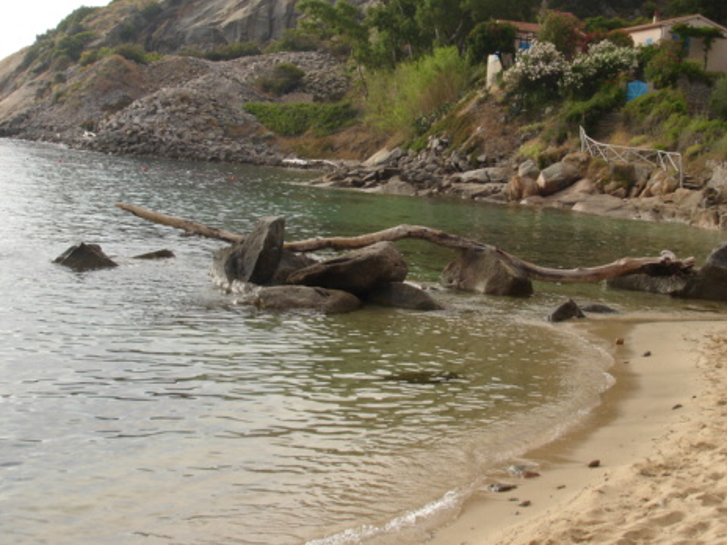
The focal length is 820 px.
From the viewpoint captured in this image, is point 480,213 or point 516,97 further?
point 516,97

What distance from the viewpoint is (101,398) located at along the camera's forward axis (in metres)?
10.3

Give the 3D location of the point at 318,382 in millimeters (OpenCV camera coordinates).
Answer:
(-587, 1466, 11045)

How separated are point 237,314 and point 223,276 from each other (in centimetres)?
312

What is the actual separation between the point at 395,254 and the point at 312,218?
1517cm

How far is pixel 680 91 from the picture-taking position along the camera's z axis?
4479cm

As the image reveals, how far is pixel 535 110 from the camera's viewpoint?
53.6 meters

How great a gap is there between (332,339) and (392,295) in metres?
3.30

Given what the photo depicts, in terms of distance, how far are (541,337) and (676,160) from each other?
2877 cm

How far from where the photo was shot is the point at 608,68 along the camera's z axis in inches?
1949

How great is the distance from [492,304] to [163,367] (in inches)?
305

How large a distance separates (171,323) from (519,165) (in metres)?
36.8

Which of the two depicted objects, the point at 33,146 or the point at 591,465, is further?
the point at 33,146

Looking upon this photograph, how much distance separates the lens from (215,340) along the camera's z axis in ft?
44.2

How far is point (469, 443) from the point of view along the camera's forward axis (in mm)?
8704

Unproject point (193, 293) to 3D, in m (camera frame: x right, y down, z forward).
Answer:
(-3.57, 0.44, 17.68)

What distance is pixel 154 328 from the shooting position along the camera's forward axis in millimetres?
14338

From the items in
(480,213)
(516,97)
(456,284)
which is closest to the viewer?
(456,284)

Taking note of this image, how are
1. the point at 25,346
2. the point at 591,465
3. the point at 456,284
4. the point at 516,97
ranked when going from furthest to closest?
the point at 516,97 > the point at 456,284 > the point at 25,346 > the point at 591,465

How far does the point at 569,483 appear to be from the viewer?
291 inches

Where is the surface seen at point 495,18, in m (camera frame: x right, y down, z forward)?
(11.24, -21.62, 69.18)

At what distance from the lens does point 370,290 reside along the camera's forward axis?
1714 centimetres

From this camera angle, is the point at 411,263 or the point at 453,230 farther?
the point at 453,230
